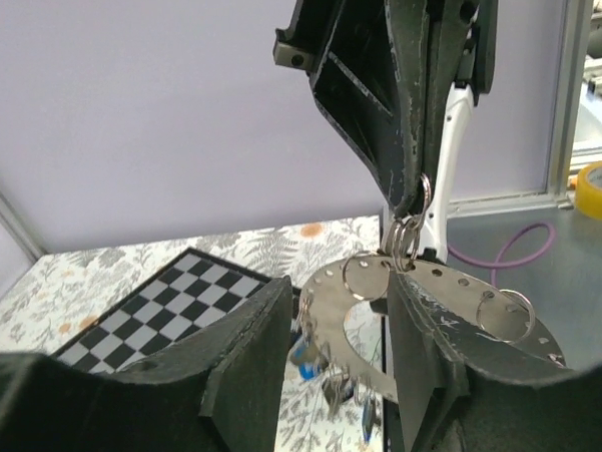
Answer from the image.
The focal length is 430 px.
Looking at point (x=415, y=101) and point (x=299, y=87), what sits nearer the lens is point (x=415, y=101).
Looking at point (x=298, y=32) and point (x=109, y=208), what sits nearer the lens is point (x=298, y=32).
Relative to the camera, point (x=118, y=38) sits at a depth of 67.9 cm.
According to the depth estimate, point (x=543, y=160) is 68.3 cm from the camera.
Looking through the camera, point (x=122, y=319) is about 68.3 cm away.
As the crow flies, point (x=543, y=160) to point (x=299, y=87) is 42.0 cm.
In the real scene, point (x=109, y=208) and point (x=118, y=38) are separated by 33.3 cm, point to point.
